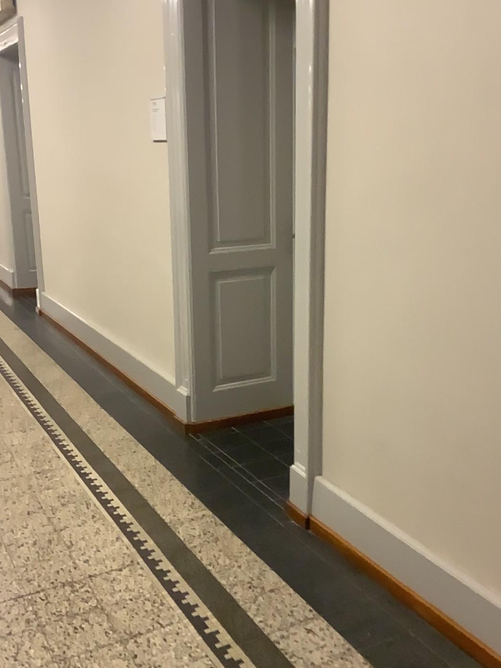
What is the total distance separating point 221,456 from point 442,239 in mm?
1925

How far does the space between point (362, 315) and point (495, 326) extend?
0.63 m

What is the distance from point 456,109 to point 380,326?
0.76m

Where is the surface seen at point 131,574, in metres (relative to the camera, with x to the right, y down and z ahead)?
(-0.42, 0.85, 2.71)

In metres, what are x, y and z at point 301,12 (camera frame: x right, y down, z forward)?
(0.18, -1.15, 2.71)

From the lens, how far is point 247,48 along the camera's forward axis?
381cm

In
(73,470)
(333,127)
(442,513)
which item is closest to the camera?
(442,513)

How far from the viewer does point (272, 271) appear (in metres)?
4.18

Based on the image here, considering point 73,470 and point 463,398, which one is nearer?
point 463,398

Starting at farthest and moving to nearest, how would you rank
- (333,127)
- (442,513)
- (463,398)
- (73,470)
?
(73,470), (333,127), (442,513), (463,398)

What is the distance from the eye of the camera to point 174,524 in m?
3.09

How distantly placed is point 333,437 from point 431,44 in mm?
1449

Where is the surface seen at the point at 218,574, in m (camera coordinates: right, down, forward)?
(-0.11, 0.85, 2.71)

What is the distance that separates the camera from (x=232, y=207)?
3970 mm

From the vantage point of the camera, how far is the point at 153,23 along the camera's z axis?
388cm

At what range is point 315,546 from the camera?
2.91m

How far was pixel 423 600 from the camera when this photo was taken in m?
2.47

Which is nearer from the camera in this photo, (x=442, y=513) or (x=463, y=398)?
(x=463, y=398)

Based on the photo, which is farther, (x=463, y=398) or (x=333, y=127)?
(x=333, y=127)

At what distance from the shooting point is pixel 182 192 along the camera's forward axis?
12.6 ft

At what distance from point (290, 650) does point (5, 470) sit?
1840mm

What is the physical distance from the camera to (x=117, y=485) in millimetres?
3447

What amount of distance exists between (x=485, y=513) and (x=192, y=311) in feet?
6.96
